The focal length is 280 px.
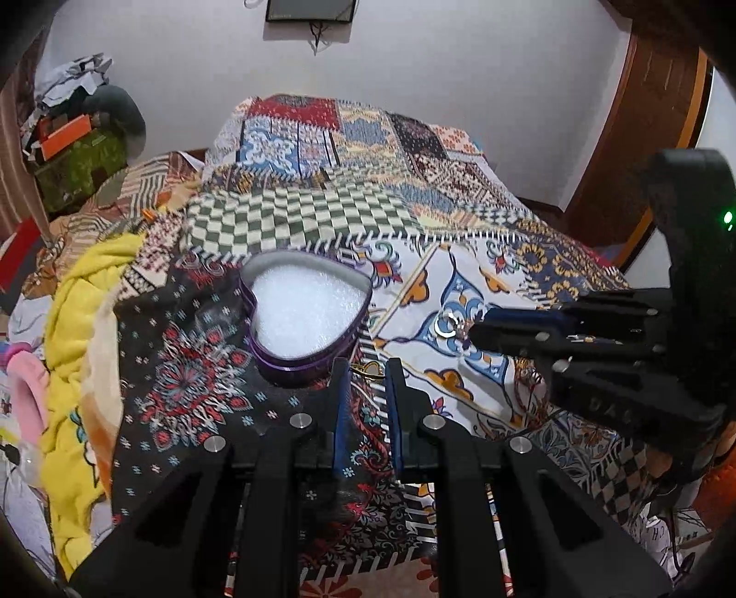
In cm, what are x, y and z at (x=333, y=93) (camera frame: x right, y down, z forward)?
(-18.0, -103.1, 115.9)

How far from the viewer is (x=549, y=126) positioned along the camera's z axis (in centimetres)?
139.1

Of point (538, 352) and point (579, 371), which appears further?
point (538, 352)

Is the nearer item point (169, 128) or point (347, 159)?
point (347, 159)

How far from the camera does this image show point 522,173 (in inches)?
66.80

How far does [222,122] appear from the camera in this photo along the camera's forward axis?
1.129 m

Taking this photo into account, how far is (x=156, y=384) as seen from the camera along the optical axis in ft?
0.484

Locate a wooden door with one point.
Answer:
[653,138]

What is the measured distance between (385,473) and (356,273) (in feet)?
0.475

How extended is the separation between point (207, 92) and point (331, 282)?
148.6 centimetres

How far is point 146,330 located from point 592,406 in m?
0.294

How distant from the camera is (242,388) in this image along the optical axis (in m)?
0.168

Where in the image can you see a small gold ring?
[368, 368]

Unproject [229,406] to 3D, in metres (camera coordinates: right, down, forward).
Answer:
(-0.088, 0.069, 0.153)

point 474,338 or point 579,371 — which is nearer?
point 579,371

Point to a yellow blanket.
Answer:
(78,331)

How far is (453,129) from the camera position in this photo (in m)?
0.766

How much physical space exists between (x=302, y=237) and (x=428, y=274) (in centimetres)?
12.4

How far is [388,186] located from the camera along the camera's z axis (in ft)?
1.326

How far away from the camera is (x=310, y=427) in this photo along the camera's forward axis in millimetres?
75
